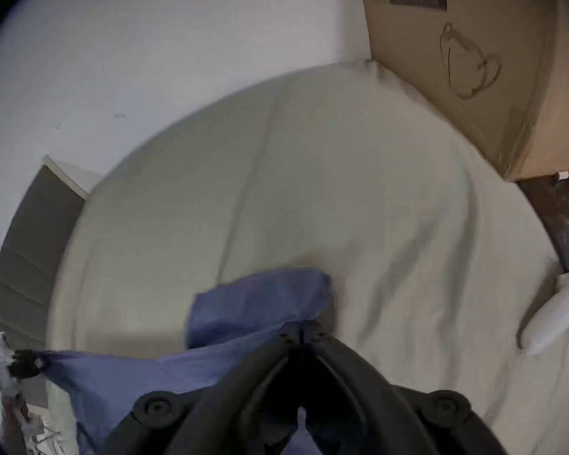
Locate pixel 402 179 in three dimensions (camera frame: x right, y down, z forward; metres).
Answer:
(0.141, -0.060, 0.218)

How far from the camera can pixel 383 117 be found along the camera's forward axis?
0.961 feet

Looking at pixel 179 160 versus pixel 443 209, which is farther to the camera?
pixel 179 160

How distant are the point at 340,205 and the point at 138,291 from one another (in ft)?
1.061

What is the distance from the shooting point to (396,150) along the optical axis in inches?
9.60

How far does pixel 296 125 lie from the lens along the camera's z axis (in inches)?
13.56

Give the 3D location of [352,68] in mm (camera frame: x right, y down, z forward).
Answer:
(187, -465, 463)

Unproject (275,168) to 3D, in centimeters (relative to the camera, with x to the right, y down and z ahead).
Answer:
(-1.4, -8.7, 29.4)

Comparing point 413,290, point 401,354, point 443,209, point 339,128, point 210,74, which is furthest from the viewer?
point 210,74

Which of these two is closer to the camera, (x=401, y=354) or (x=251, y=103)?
(x=401, y=354)

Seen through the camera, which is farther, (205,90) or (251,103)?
(205,90)

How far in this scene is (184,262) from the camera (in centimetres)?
25.8

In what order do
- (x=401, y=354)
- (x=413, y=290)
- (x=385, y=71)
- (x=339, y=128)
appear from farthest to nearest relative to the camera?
(x=385, y=71)
(x=339, y=128)
(x=413, y=290)
(x=401, y=354)

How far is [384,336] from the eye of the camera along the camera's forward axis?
0.144 metres

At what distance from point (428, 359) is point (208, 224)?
29.9cm

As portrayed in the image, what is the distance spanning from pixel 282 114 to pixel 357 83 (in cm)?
20.5

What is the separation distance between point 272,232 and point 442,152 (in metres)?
0.259

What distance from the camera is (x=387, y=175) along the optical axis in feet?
0.746

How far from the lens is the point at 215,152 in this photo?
38.5 centimetres

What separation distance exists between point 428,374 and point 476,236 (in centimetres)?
14.8

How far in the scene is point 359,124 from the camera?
0.969 feet

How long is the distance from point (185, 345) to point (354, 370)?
0.213 meters

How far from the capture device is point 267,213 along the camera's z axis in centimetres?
25.3
